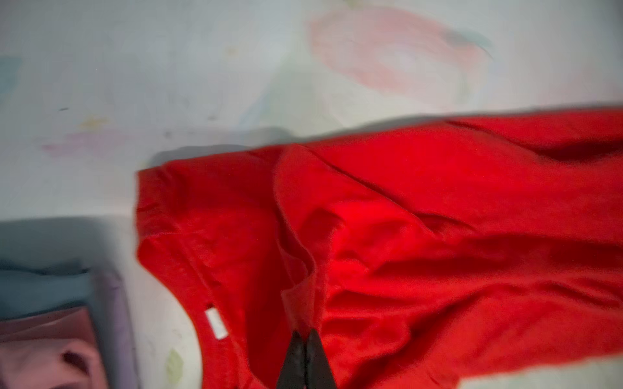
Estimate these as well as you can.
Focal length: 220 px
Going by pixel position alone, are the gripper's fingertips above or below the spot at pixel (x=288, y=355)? above
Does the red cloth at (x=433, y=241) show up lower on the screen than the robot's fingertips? no
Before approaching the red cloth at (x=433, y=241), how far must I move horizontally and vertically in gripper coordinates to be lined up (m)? 0.118 metres to the right; 0.034 metres down
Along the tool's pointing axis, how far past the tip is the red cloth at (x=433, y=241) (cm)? 10.3 centimetres
